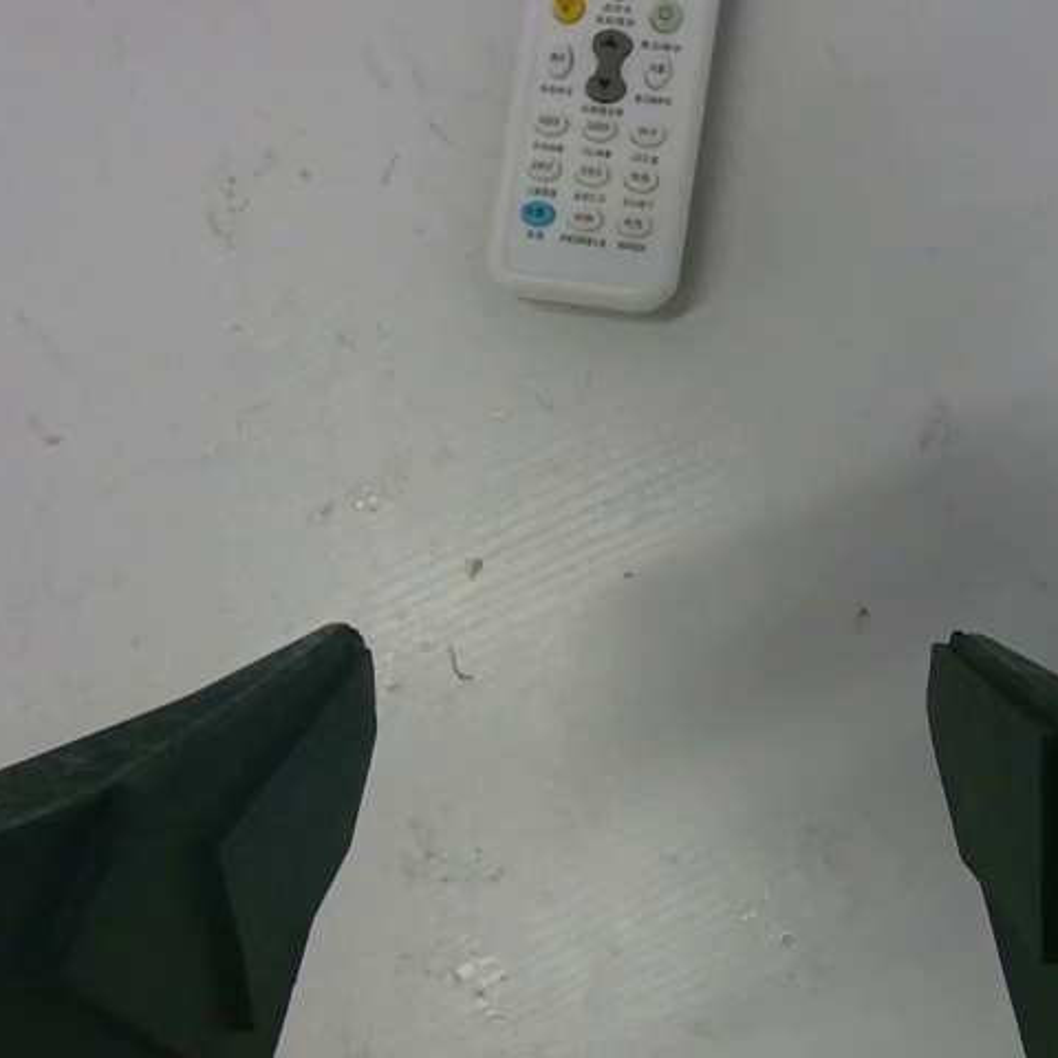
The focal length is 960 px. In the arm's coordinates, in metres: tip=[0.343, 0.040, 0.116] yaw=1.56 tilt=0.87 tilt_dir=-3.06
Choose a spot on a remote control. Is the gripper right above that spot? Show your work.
Remote control: pixel (616, 54)
Going straight down, the gripper lands at: (699, 592)
Gap right in the image ≈ -0.019 m
Gap up in the image ≈ 0.137 m
Image right, in the arm's axes = (cos(yaw), sin(yaw)) = (cos(1.56), sin(1.56)) = (0.011, 1.000)
Image up, in the arm's axes = (-sin(yaw), cos(yaw)) = (-1.000, 0.011)
Move = gap right × image right + gap up × image up = -0.019 × (0.011, 1.000) + 0.137 × (-1.000, 0.011) = (-0.137, -0.017) m
Target = tip + move = (0.343, 0.040) + (-0.137, -0.017) = (0.206, 0.023) m
Length of the move = √((-0.137)² + (-0.017)²) = 0.138 m
Lined up (within 0.02 m)? 0.138 ≥ 0.02, so no
